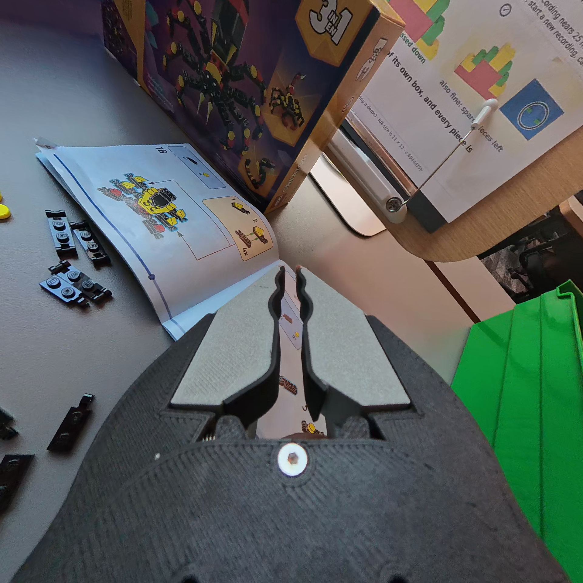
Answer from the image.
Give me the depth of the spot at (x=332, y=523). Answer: 42 mm
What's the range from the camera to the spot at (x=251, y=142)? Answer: 183 mm
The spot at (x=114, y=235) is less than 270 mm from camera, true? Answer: Yes
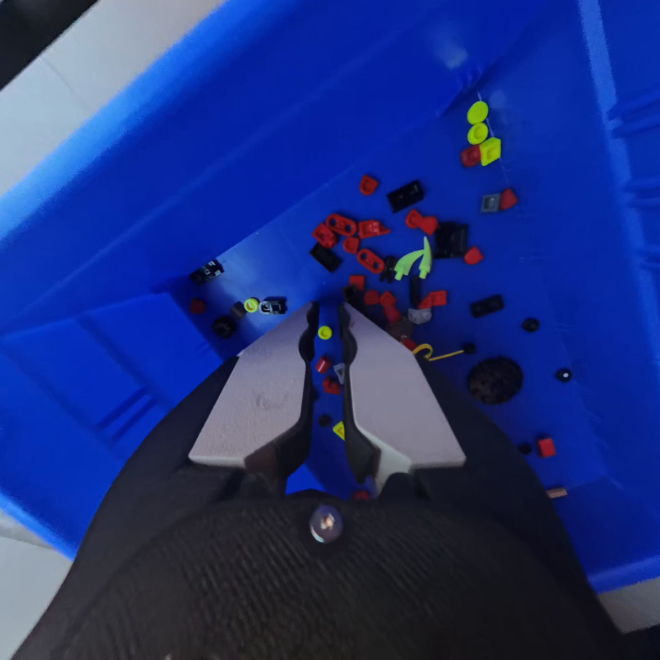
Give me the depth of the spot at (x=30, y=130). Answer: 132 mm
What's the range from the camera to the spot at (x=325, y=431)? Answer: 191 mm
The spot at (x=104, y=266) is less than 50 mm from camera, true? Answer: No
